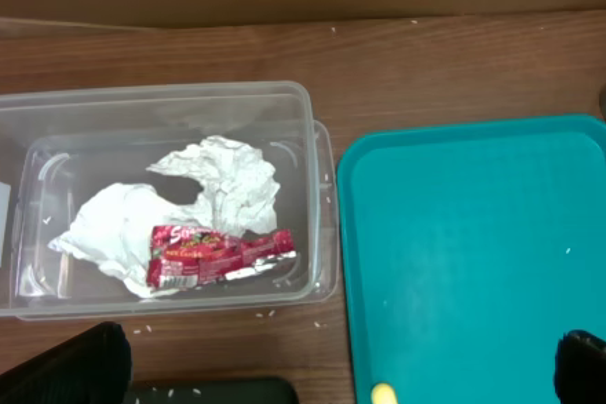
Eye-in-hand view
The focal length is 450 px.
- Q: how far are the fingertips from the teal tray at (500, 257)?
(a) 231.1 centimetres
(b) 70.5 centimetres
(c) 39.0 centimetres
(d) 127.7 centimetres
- (c)
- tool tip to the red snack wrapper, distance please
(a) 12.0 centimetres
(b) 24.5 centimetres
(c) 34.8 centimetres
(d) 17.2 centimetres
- (c)
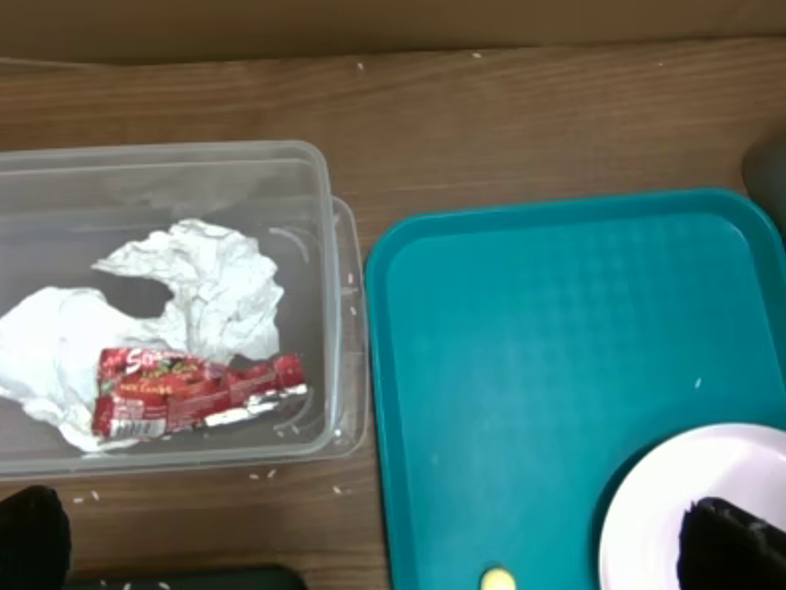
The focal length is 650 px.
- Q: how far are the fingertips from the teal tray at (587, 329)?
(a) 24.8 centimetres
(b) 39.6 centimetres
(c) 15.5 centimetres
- (b)
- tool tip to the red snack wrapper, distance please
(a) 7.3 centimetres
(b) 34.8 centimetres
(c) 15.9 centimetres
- (b)
